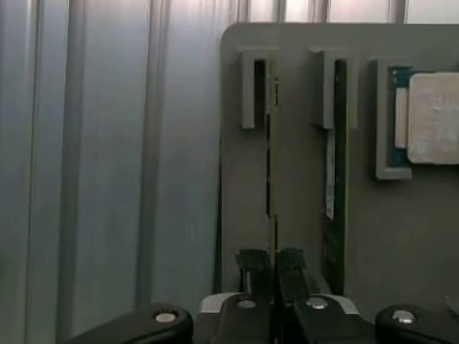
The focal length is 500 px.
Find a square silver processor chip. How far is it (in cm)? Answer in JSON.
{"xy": [449, 123], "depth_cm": 23.3}
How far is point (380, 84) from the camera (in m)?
0.233
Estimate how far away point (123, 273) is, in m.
0.250
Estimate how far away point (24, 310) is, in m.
0.249
